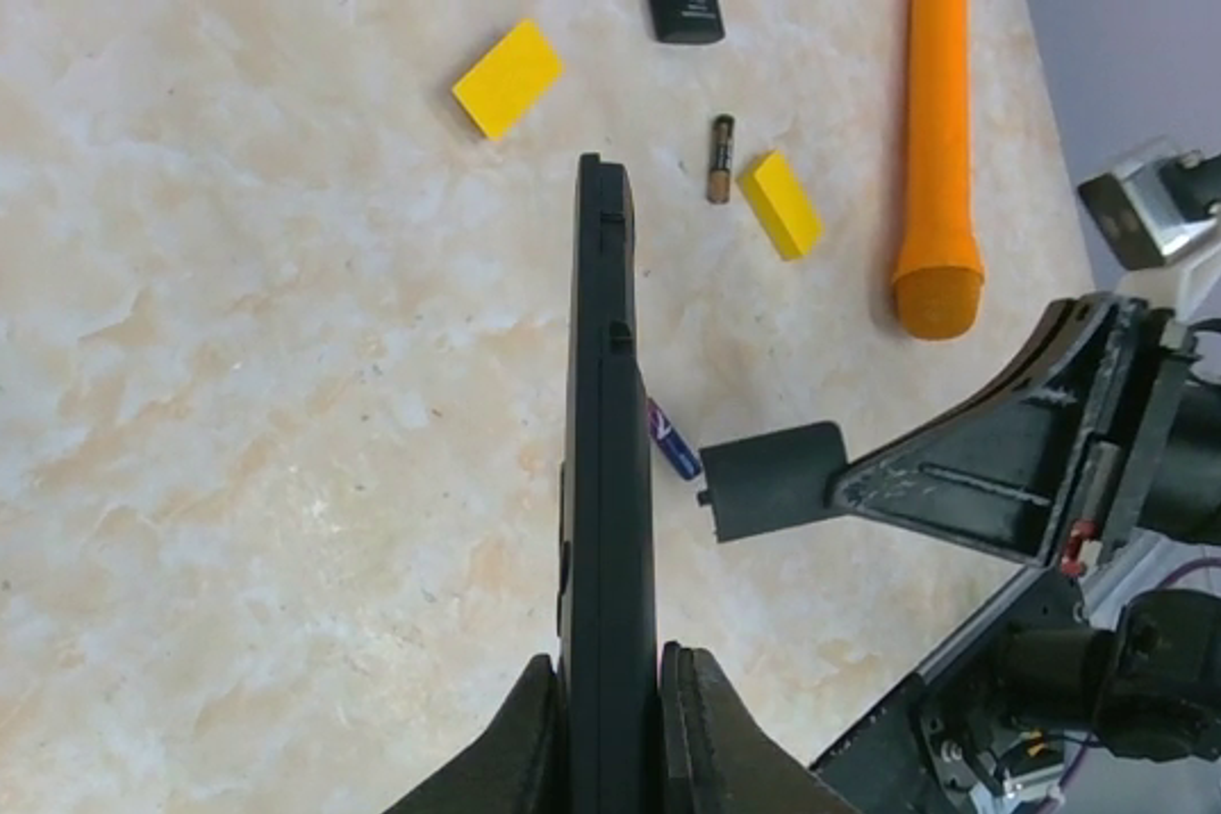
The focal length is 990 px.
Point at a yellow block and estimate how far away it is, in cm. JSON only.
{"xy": [769, 183], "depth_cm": 48.8}
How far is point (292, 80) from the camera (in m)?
0.351
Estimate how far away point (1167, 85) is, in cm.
67.7
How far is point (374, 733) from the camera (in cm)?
36.5
